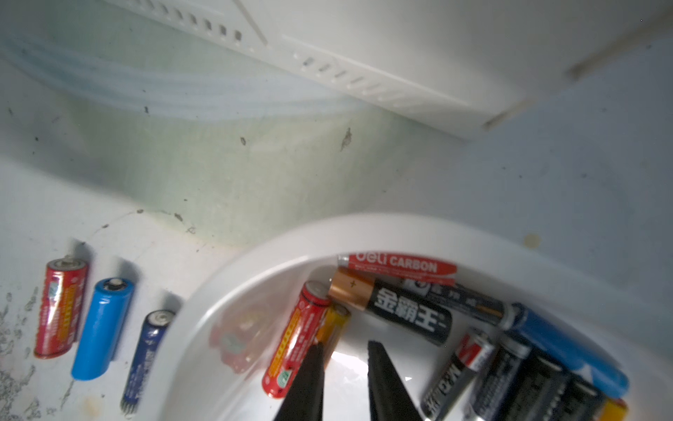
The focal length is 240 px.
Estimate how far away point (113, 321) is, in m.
0.119
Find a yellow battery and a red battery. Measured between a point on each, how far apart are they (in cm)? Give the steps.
Yellow battery: pixel (333, 328), depth ≈ 9.9 cm
Red battery: pixel (297, 339), depth ≈ 9.6 cm
Difference in the image plane ≈ 1.5 cm
Depth difference = 9.9 − 9.6 = 0.3 cm
Straight-line distance = √(difference in the image plane² + depth difference²) = √(1.5² + 0.3²) = 1.5 cm
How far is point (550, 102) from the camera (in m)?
0.090
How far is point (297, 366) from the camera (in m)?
0.099
